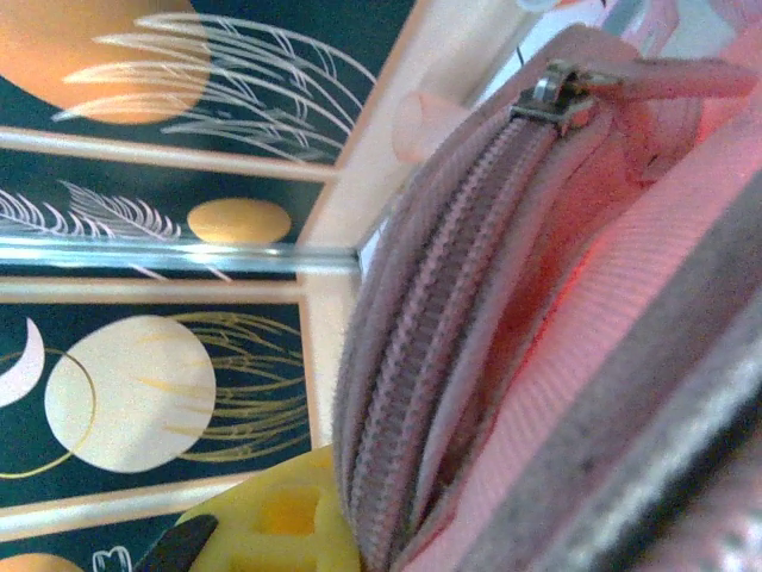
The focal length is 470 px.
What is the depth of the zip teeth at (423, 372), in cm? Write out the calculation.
True span ≈ 7.5 cm
Edge pixels: (359, 547), (516, 119)
Span in pixels = √((516 − 359)² + (547 − 119)²) = 456 px
Distance = focal length × true span / span in pixels = 470 × 7.5 / 456 = 7.7 cm
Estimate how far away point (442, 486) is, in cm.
7.1
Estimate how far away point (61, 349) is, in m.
0.755
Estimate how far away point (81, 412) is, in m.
0.734
